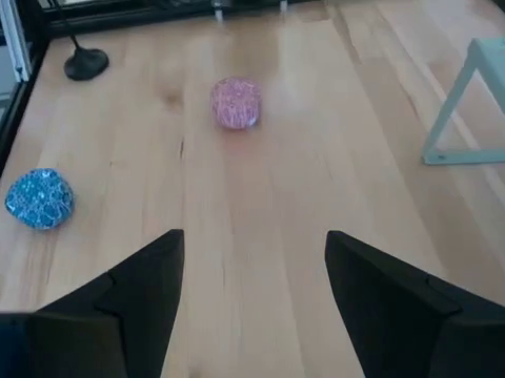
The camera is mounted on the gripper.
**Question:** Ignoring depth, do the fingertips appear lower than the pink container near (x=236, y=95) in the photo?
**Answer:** yes

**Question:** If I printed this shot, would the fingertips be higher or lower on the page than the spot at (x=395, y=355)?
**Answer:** higher

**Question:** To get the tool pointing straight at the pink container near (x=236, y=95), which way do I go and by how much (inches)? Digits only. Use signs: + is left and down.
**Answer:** +0.0, -0.6

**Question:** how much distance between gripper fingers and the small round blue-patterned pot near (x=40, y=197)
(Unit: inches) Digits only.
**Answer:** 12.3

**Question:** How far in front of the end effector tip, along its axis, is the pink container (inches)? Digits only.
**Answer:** 12.5

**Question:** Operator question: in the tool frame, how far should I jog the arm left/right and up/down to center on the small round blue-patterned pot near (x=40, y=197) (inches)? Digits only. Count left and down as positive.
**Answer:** +7.9, +3.0

